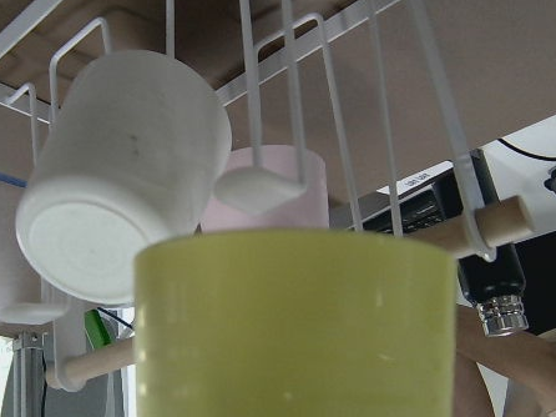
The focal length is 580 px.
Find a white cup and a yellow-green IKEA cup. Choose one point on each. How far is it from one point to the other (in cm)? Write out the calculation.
White cup: pixel (121, 174), depth ≈ 18.4 cm
Yellow-green IKEA cup: pixel (296, 386), depth ≈ 10.9 cm
Gap across the image ≈ 6.8 cm
Depth gap = 18.4 - 10.9 = 7.5 cm
Straight-line distance = √(gap across the image² + depth gap²) = √(6.8² + 7.5²) = 10.1 cm
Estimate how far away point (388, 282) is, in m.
0.11
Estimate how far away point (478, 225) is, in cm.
18.4
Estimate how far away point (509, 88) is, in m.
0.42
